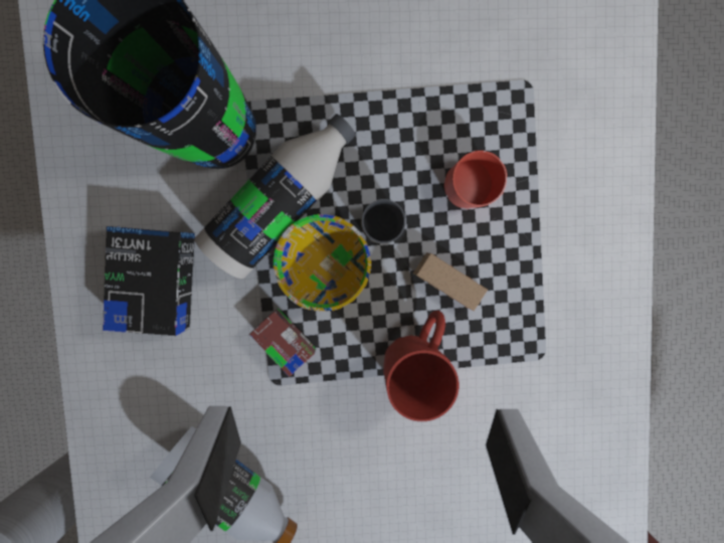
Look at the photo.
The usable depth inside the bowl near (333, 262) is 47 mm.
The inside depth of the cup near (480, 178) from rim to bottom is 36 mm.
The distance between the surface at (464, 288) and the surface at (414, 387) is 133 mm.
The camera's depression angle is 85°.
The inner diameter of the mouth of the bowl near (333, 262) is 94 mm.
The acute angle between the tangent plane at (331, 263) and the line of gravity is 90°.
